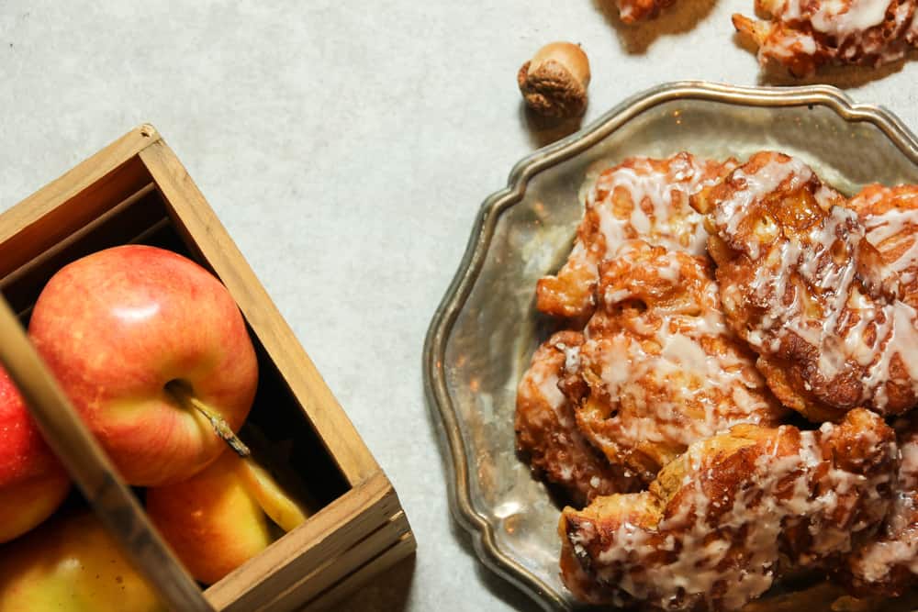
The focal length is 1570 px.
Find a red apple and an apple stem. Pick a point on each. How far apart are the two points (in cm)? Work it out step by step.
Red apple: pixel (148, 357), depth ≈ 48.5 cm
Apple stem: pixel (210, 417), depth ≈ 50.1 cm
Difference in the image plane ≈ 2.6 cm
Depth difference = 50.1 − 48.5 = 1.6 cm
Straight-line distance = √(difference in the image plane² + depth difference²) = √(2.6² + 1.6²) = 3.1 cm
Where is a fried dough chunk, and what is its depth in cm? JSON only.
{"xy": [664, 361], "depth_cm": 54.4}
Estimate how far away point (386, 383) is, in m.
0.630
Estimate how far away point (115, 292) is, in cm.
49.2
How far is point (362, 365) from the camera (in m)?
0.633
